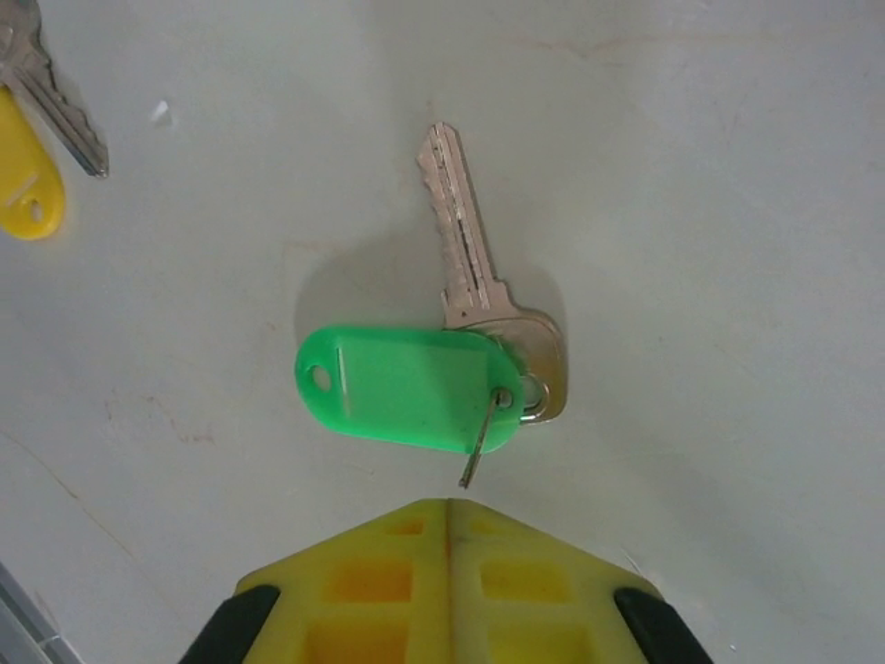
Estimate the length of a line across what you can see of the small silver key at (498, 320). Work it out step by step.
Real size: about 4.7 cm
Edges: (425, 179), (549, 418)
Size in pixels = sqrt((549 - 425)^2 + (418 - 179)^2) = 269 px
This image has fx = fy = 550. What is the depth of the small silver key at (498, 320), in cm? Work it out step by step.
Distance from the camera = focal length * real size / size in pixels = 550 * 4.7 / 269 = 9.6 cm
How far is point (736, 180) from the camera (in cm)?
7.7
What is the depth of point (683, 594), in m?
0.093
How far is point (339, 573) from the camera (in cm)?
7.0
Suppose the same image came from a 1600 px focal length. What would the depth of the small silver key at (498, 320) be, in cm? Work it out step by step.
Distance from the camera = focal length * real size / size in pixels = 1600 * 4.7 / 269 = 28.0 cm
